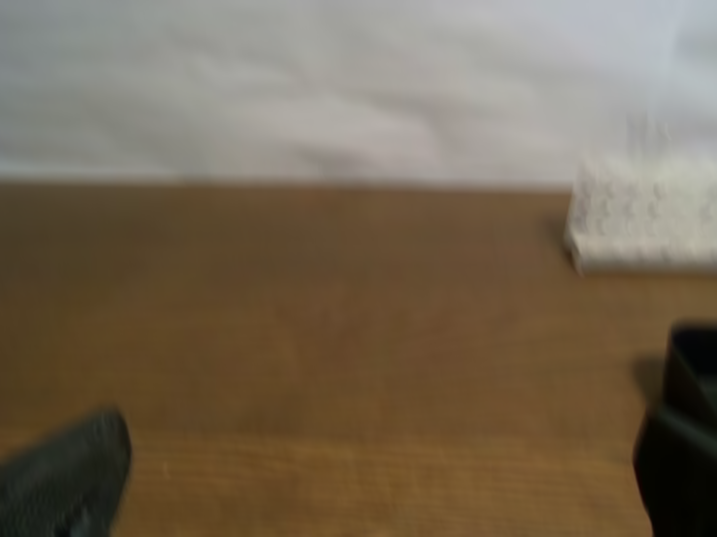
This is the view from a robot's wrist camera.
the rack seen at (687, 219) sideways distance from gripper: right by 0.242 m
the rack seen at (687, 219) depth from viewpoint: 0.441 m
